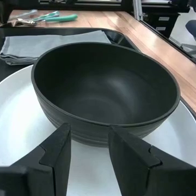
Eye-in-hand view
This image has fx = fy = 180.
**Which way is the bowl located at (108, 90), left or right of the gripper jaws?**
Right.

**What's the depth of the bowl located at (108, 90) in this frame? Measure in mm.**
Roughly 245 mm.

